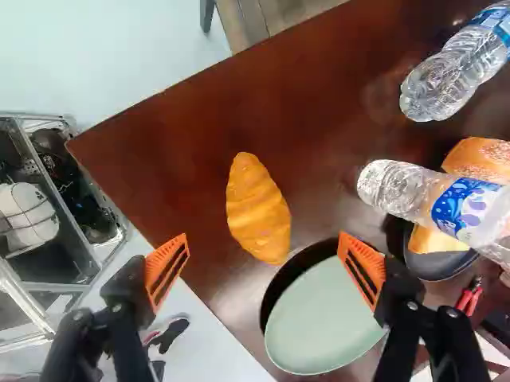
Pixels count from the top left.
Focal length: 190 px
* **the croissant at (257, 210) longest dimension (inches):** 4.3
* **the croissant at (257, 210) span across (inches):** 2.5
